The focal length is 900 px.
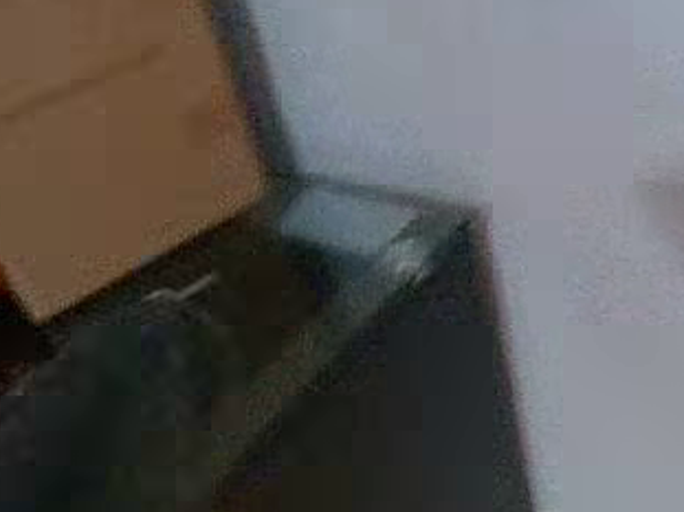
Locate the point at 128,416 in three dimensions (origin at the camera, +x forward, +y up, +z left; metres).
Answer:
(0.079, -0.014, 0.018)

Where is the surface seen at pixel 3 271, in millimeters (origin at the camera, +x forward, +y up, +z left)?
(558, -10, 201)

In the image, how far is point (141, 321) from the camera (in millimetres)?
90

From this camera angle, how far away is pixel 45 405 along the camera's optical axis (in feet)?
0.256

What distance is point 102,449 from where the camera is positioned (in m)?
0.074

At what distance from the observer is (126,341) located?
0.087m

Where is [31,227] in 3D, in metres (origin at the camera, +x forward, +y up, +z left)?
(0.552, 0.017, 0.182)

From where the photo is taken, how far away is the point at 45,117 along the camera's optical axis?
53.3cm

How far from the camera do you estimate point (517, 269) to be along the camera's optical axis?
24.13 inches

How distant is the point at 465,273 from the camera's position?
0.582 m

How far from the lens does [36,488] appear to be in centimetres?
6.8

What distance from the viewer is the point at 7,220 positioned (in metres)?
0.544
